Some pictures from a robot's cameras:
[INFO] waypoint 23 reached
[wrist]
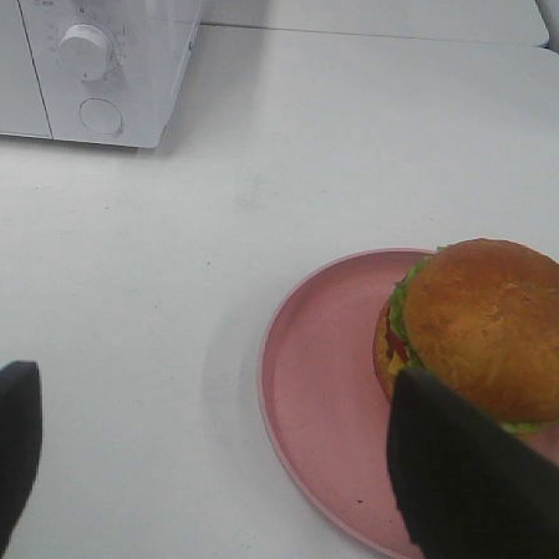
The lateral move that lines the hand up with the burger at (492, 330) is 13.8 cm right.
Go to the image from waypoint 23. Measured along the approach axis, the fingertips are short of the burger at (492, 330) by 17.3 cm.
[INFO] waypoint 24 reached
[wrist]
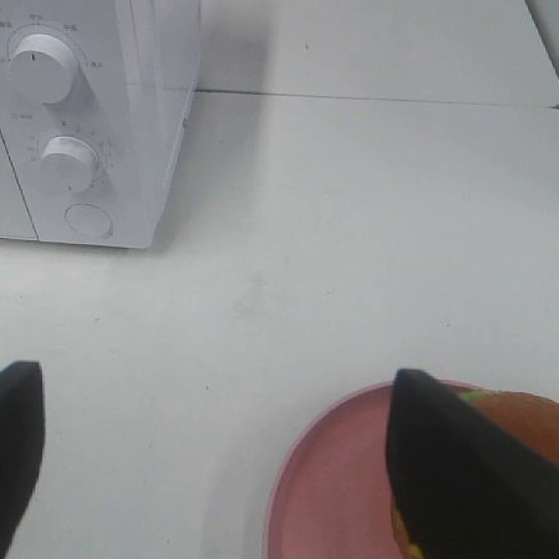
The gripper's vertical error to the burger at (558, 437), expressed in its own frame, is 11.2 cm down.
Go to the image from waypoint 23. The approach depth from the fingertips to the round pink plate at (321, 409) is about 22.1 cm.
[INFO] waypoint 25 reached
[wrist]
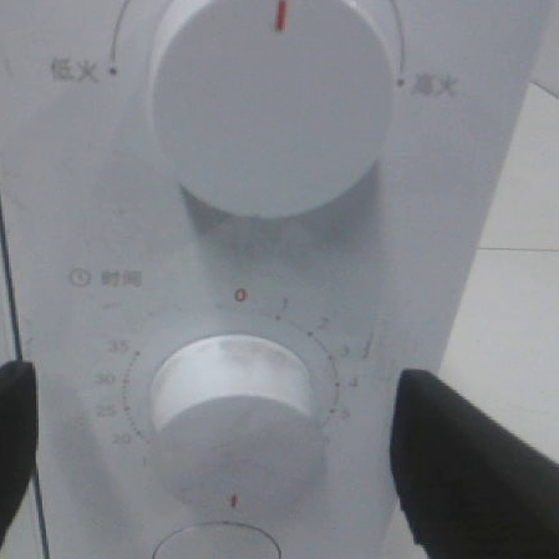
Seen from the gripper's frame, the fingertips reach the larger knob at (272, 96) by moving 0.7 cm right, 6.0 cm up and 0.9 cm back.
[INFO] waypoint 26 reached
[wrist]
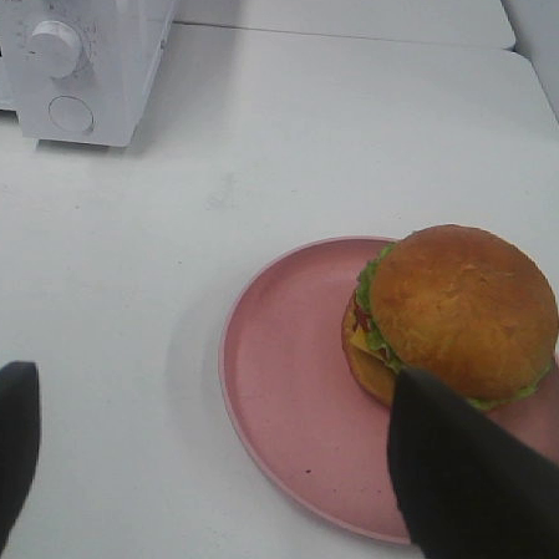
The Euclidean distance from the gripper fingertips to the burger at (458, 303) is 24.6 cm.
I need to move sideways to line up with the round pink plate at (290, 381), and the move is 4.8 cm right.
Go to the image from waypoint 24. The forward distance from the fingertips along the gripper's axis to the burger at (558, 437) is 13.4 cm.
